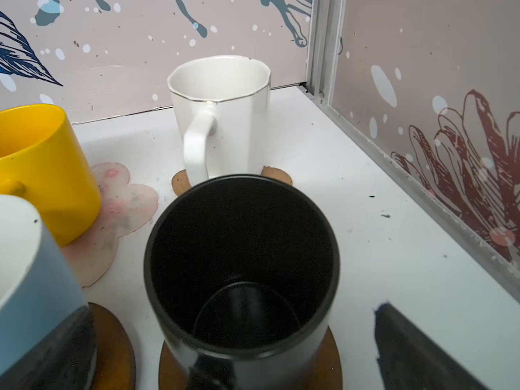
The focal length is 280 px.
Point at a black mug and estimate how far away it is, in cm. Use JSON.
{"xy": [254, 237], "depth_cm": 17.2}
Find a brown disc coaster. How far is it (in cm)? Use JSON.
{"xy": [170, 383], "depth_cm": 16.3}
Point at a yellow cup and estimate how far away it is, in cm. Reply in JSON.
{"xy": [14, 162], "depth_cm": 18.9}
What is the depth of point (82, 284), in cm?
22.3
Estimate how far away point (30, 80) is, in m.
0.425
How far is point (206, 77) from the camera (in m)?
0.256
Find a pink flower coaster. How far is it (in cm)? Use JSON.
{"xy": [128, 209], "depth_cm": 28.3}
